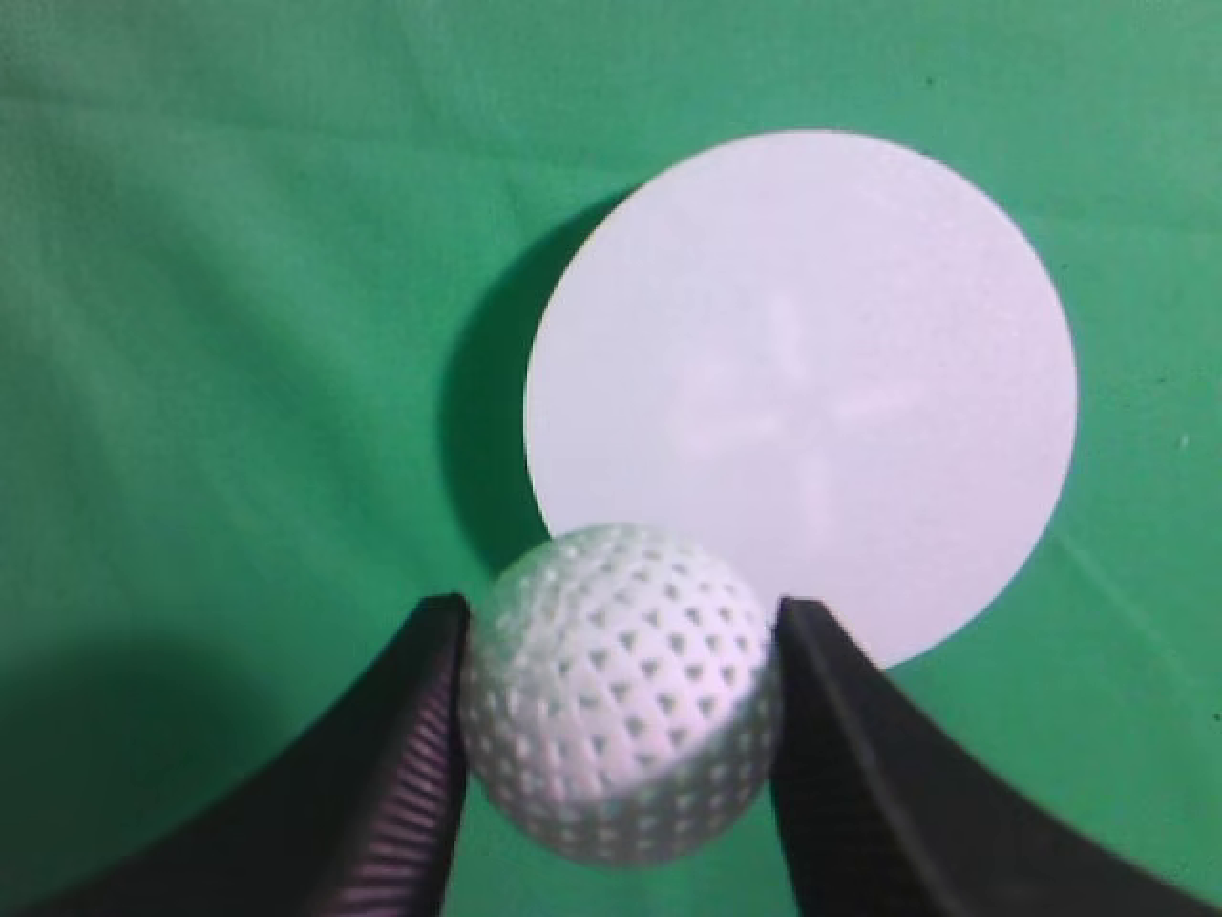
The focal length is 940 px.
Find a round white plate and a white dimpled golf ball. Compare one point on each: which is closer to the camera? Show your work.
Round white plate: pixel (804, 352), depth ≈ 20.2 cm
White dimpled golf ball: pixel (621, 696), depth ≈ 9.6 cm
Depths: 9.6 < 20.2
Closer to the camera: white dimpled golf ball
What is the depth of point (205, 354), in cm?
22.0
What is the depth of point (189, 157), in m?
0.217
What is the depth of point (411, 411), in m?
0.217
